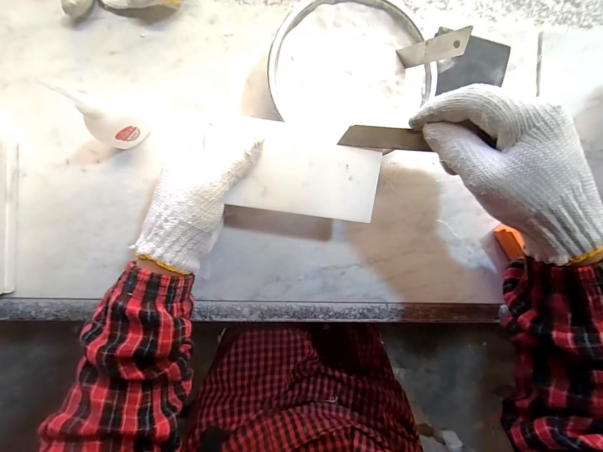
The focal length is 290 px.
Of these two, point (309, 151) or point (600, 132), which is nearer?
point (309, 151)

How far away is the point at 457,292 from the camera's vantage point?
32.8 cm

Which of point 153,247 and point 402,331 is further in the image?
point 402,331

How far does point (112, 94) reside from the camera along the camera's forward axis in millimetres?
292

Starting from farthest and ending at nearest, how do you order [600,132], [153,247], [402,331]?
[402,331]
[600,132]
[153,247]

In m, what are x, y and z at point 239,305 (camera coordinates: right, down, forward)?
(-0.067, 0.086, 0.319)

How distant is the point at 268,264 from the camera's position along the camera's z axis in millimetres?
311

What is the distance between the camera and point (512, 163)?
0.612 feet

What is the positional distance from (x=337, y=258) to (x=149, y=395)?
0.20 meters

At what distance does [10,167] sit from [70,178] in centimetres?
5.2

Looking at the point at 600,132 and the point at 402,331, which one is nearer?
the point at 600,132

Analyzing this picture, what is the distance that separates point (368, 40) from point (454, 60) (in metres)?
0.10

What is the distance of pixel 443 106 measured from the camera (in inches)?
8.33

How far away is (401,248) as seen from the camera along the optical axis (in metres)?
0.32

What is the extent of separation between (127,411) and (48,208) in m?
0.21

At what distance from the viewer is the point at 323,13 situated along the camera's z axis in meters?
0.27

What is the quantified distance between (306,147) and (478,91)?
12.8 cm

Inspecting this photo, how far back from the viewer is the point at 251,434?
377 millimetres

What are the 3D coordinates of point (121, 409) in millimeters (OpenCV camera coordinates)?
(-134, 137, 220)

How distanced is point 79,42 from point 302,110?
242 mm

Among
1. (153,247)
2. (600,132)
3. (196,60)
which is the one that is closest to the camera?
(153,247)

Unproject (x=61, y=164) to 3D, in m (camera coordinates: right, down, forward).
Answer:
(-0.240, -0.061, 0.294)

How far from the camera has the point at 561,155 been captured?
6.95 inches
